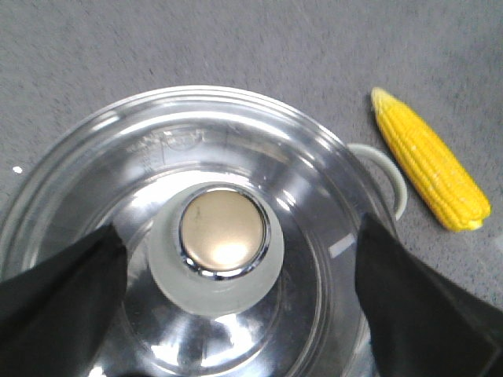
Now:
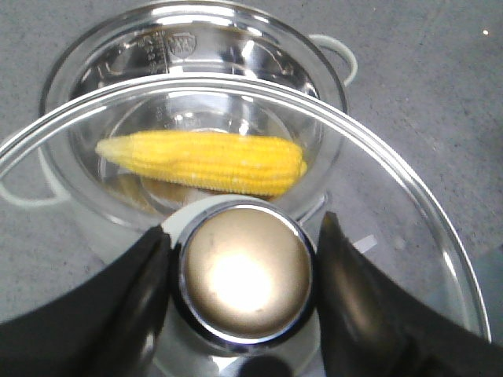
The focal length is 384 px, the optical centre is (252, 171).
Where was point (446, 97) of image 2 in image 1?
[481, 169]
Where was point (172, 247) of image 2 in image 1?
on the gripper
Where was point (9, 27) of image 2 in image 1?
out of view
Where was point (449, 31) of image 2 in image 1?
[487, 74]
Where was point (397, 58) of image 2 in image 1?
[427, 111]
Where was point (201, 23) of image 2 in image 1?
[204, 117]
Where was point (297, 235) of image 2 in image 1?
moved
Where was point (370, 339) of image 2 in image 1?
on the gripper
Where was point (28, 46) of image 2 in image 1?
out of view
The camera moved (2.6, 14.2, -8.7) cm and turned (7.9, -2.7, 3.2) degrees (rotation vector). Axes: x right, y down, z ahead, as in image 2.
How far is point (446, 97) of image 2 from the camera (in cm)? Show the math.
Match in image 1: (481, 169)
Lens distortion: small
With the camera's turn undone = (481, 169) rotated by (-7.9, 2.7, -3.2) degrees = (509, 209)
Parallax in y = 209 - 97 = 112 px
Pixels from centre = 209 - 171 = 38 px
Depth = (focal length · move down - pixels from centre · move ahead) / parallax = (384 · 14.2 - 38 · (-8.7)) / 112 = (5452.8 - (-330.6)) / 112 = 5783.4 / 112 = 51.6 cm
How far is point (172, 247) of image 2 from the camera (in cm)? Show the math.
Match in image 1: it moves with the camera, so can't triangulate
Depth by eye ≈ 11.3 cm
